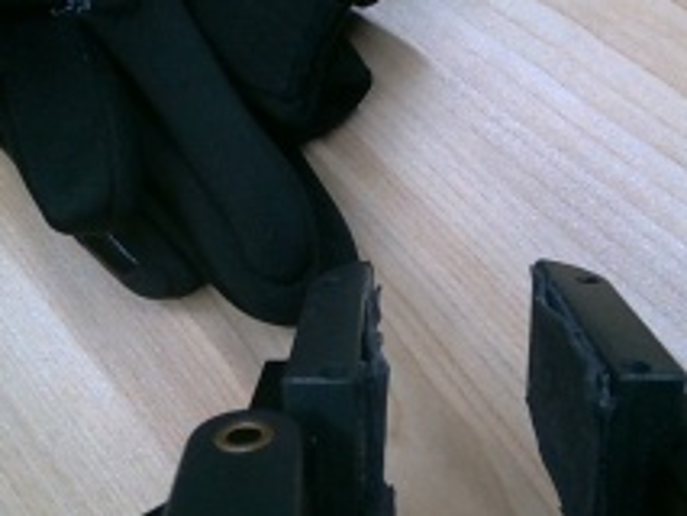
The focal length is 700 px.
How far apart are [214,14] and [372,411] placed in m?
0.104

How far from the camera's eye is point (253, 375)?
0.145 m

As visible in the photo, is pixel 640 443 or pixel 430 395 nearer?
pixel 640 443

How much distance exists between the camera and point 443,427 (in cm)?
13.6

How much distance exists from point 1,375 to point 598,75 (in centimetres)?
14.6

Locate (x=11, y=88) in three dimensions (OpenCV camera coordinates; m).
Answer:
(-0.071, -0.036, 0.157)

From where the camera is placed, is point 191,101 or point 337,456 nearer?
point 337,456

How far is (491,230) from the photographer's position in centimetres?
14.8

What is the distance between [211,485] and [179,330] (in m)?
0.092

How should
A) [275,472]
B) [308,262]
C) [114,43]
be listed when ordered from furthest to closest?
[114,43] > [308,262] > [275,472]

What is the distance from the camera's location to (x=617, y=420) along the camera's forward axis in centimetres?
6.9

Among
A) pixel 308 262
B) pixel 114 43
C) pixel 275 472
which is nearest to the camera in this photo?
pixel 275 472

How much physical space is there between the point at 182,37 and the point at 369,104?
4.3cm

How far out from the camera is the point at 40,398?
0.494ft

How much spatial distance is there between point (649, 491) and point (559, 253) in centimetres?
7.9

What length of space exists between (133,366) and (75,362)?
0.043ft

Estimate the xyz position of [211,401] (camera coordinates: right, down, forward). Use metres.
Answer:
(-0.027, 0.029, 0.145)

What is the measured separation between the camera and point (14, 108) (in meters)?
0.154

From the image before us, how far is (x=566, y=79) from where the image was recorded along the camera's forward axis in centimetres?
15.7

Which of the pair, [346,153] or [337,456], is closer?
[337,456]

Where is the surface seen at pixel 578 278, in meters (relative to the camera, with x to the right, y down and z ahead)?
(0.031, 0.003, 0.091)

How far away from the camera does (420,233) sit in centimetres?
15.0

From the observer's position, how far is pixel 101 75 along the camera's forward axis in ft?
0.488
